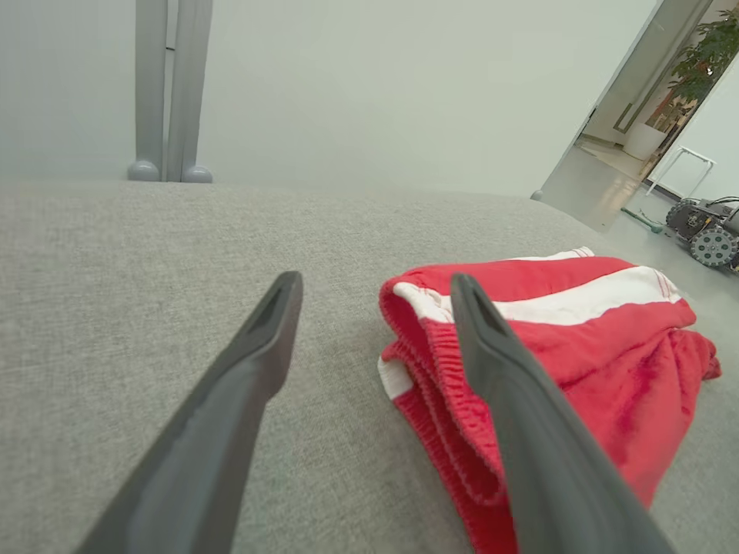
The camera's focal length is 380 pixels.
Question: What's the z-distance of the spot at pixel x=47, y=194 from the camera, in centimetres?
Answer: 21.3 centimetres

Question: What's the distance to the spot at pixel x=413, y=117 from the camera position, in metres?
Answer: 0.685 metres

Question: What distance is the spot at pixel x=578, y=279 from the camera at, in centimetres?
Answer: 28.1 centimetres

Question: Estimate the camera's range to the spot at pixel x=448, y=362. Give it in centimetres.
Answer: 13.9 centimetres

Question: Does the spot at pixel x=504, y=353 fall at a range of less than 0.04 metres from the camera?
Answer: No

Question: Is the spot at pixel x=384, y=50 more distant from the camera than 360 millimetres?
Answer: Yes

